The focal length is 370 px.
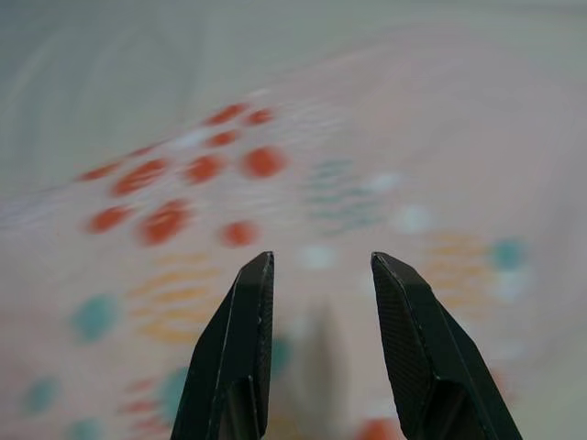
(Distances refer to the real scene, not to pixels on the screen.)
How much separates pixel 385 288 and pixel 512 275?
0.689 ft

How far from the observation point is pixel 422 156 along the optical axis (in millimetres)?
295

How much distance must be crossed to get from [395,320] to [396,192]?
0.638 feet

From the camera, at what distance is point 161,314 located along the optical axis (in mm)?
218

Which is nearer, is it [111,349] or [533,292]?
[111,349]

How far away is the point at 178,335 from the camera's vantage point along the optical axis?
21.2 centimetres

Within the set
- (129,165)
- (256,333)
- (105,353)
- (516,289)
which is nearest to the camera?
(256,333)

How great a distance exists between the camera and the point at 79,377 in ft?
0.677

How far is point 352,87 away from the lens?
0.345m

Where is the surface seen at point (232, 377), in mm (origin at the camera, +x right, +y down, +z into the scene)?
(-11, 30, 68)

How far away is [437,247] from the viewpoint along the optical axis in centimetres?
25.5

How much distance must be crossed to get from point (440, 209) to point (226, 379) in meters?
0.238

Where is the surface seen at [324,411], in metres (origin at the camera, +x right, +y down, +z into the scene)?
(0.018, 0.109, 0.205)

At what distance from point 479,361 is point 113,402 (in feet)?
0.652

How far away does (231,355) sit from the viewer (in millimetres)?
72

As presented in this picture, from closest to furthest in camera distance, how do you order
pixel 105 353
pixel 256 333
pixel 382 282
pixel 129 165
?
pixel 256 333 < pixel 382 282 < pixel 105 353 < pixel 129 165

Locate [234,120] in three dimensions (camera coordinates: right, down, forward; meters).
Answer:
(-0.051, -0.084, 0.326)

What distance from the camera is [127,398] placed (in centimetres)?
20.0

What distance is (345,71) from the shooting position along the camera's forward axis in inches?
14.38

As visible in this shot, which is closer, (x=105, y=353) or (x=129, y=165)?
(x=105, y=353)

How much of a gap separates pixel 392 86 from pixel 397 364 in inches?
12.25

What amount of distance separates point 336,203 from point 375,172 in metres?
0.045

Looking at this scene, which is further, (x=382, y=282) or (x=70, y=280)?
(x=70, y=280)
